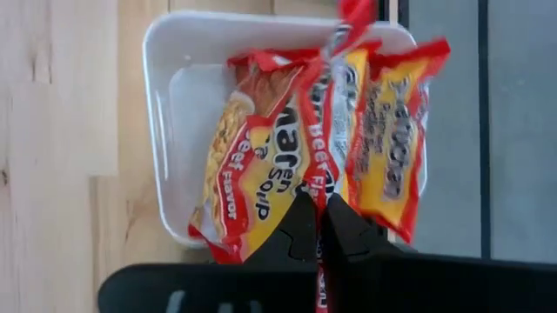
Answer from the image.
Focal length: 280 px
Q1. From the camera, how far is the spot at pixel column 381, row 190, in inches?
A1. Depth: 7.3 inches.

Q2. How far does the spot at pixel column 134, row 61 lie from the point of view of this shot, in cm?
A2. Close to 22.8 centimetres.

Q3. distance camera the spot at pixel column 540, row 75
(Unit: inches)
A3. The camera is 60.0 inches from the spot at pixel column 540, row 75.

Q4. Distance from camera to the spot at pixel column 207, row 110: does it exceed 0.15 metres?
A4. Yes

